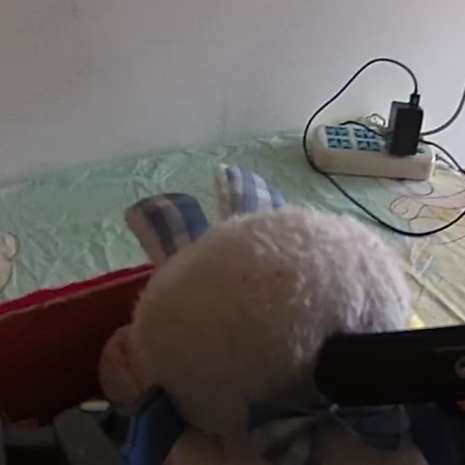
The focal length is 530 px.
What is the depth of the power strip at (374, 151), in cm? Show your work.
Physical size ≈ 17.4 cm
Edges: (309, 146), (434, 157)
Apparent size = sqrt((434 - 309)^2 + (157 - 146)^2) = 125 px
Distance from the camera = focal length * physical size / apparent size = 530 * 17.4 / 125 = 73.8 cm
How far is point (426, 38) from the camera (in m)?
0.829
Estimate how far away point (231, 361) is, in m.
0.121
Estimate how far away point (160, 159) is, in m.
0.692
